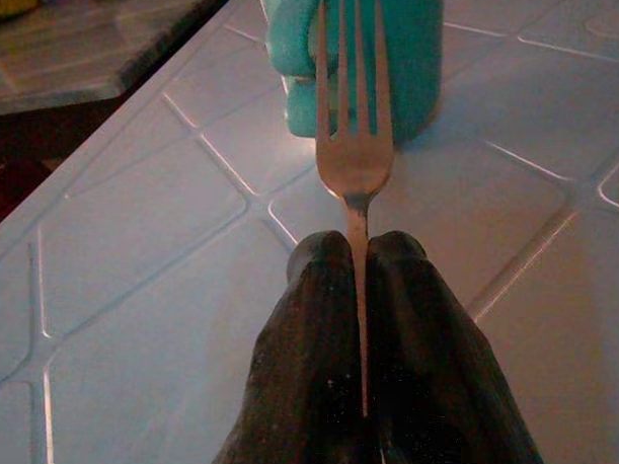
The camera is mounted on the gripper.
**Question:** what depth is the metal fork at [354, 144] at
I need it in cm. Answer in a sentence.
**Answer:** The distance from the camera to the metal fork at [354, 144] comes out to 11.9 cm.

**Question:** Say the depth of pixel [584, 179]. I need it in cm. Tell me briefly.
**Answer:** Pixel [584, 179] sits 15.3 cm from the camera.

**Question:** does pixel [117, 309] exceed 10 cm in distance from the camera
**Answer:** yes

